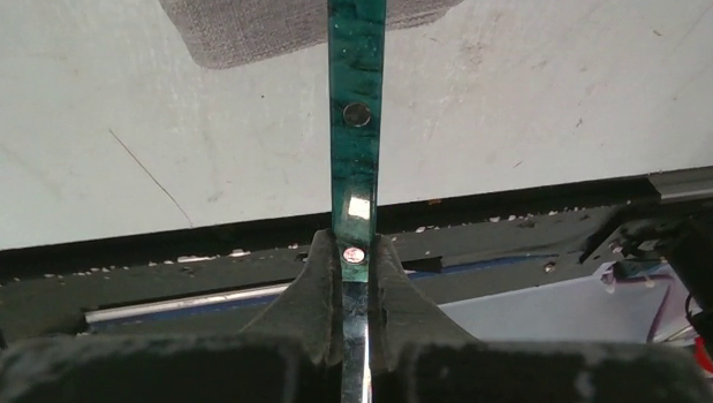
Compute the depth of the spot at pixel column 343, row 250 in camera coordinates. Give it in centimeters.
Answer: Approximately 12.9 cm.
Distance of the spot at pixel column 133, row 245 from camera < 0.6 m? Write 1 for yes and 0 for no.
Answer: 1
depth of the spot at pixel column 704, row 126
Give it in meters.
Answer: Approximately 0.304 m.
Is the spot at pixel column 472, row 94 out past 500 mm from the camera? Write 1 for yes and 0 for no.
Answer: 0
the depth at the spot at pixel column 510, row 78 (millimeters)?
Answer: Approximately 226 mm.
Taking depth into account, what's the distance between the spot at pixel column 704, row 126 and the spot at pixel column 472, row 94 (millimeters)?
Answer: Approximately 182 mm.
